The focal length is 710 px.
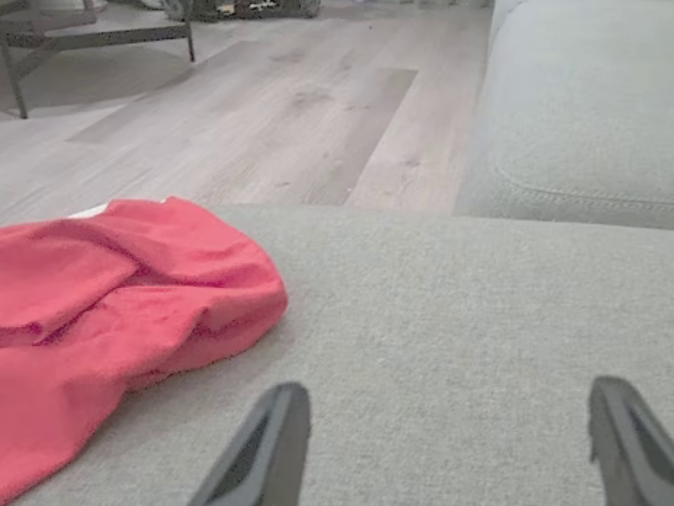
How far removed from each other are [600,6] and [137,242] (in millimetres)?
1261

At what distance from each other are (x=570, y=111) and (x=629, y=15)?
0.63 metres

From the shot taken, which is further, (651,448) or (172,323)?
(172,323)

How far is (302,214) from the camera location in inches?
20.26

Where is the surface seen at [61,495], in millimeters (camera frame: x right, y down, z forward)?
(-103, 92, 275)

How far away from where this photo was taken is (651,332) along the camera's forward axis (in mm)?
331

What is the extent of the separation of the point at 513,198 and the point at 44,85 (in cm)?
199.8

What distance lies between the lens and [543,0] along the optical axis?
1.49 metres

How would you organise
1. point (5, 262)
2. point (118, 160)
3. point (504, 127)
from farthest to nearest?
point (118, 160) → point (504, 127) → point (5, 262)

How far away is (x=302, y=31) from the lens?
3.11 meters

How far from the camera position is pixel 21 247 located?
1.086 ft

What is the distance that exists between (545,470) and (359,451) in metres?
0.07

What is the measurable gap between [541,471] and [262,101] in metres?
1.98

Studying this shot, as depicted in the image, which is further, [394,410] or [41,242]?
[41,242]

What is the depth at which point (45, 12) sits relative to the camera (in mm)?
3305

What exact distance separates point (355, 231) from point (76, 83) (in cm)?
208.4

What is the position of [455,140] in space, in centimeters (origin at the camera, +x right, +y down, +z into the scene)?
(30.5, -28.5, 181.9)

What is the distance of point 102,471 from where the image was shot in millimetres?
284

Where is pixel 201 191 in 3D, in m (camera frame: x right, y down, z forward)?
(-0.272, -0.123, 1.549)

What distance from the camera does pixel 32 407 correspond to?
290 mm

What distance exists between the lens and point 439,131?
6.181ft

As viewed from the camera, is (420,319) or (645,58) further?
(645,58)

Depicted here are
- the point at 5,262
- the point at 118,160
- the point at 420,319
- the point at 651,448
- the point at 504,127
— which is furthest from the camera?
the point at 118,160
